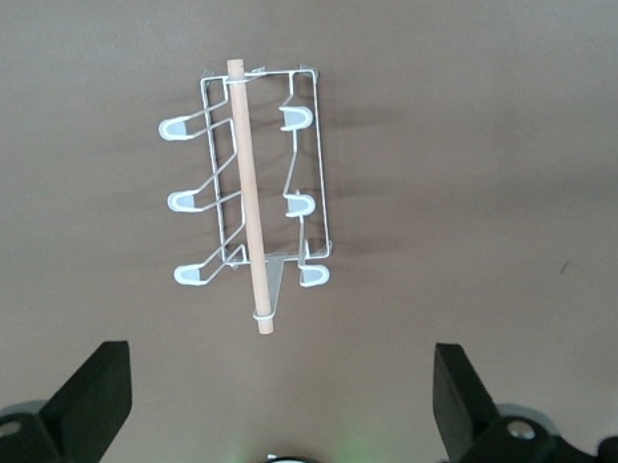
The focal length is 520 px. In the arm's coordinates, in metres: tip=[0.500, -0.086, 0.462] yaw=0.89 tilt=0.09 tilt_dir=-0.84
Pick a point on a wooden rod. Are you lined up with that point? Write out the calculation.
Wooden rod: at (235, 67)
Where the gripper would land: (311, 164)
Error right in the picture ≈ -0.058 m
Error up in the picture ≈ 0.109 m
Picture right, in the arm's axes = (cos(yaw), sin(yaw)) = (cos(0.89), sin(0.89)) = (0.629, 0.777)
Picture up, in the arm's axes = (-sin(yaw), cos(yaw)) = (-0.777, 0.629)
Move = error right · picture right + error up · picture up = -0.058 · (0.629, 0.777) + 0.109 · (-0.777, 0.629) = (-0.121, 0.023) m
Goal = tip + move = (0.500, -0.086) + (-0.121, 0.023) = (0.379, -0.063) m
Length of the move = √((-0.121)² + 0.023²) = 0.123 m
Lined up (within 0.02 m)? 0.123 ≥ 0.02, so no
